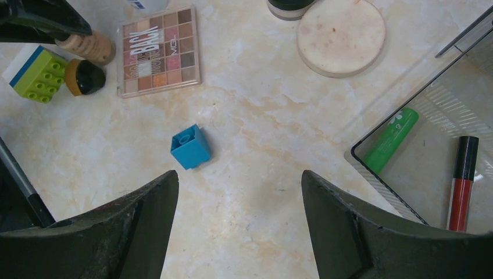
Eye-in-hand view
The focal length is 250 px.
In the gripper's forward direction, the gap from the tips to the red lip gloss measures 2.4cm.
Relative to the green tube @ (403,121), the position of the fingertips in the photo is lower.
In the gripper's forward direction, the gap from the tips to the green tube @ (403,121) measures 7.8cm.
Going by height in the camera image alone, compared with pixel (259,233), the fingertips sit higher.
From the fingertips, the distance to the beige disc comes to 20.3cm.
